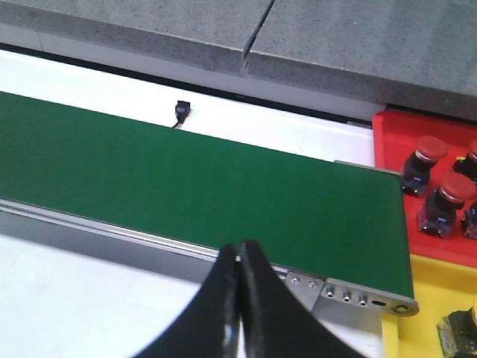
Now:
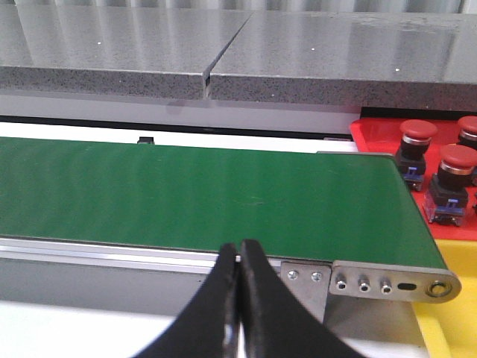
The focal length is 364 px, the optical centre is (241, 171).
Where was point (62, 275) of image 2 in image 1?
[121, 247]
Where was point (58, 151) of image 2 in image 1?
[113, 128]
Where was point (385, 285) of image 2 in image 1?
[362, 300]
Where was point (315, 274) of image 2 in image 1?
[312, 283]
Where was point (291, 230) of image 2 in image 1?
[300, 243]
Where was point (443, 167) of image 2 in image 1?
[441, 192]
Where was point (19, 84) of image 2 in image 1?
[68, 30]
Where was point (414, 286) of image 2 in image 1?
[384, 304]
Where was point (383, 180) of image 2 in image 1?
[385, 201]
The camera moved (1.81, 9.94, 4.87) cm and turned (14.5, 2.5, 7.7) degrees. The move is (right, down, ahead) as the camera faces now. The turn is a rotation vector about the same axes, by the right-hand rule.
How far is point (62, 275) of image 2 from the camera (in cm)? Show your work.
In image 1: (121, 247)
Lens distortion: small
Without the rotation = (121, 247) rotated by (-14.5, -2.5, -7.7) degrees = (109, 372)
Parallax in y = 372 - 275 = 97 px
Pixels from centre = 372 - 171 = 201 px
Depth = (focal length × move down - pixels from centre × move ahead) / parallax = (364 × 9.94 - 201 × 4.87) / 97 = (3618.16 - 978.87) / 97 = 2639.29 / 97 = 27.2 cm
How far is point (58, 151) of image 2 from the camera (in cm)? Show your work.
In image 1: (113, 128)
Lens distortion: small
Without the rotation = (113, 128) rotated by (-14.5, -2.5, -7.7) degrees = (95, 240)
Parallax in y = 240 - 151 = 89 px
Pixels from centre = 240 - 171 = 69 px
Depth = (focal length × move down - pixels from centre × move ahead) / parallax = (364 × 9.94 - 69 × 4.87) / 89 = (3618.16 - 336.03) / 89 = 3282.13 / 89 = 36.9 cm
